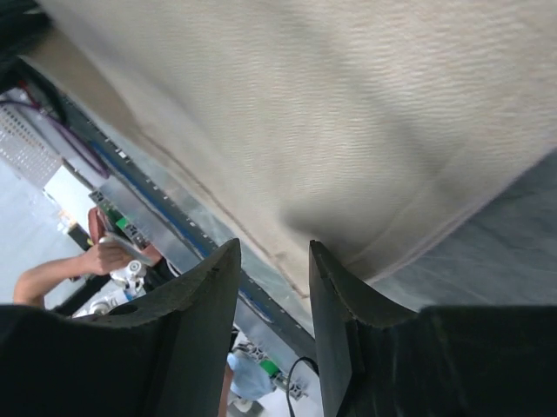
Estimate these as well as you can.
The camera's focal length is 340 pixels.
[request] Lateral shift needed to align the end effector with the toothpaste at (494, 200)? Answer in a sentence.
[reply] I don't see any toothpaste in this image.
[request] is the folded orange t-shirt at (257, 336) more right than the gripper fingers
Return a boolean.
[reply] I can't spot any folded orange t-shirt.
[request] Where in the image can you see the cloth?
[reply] (348, 113)
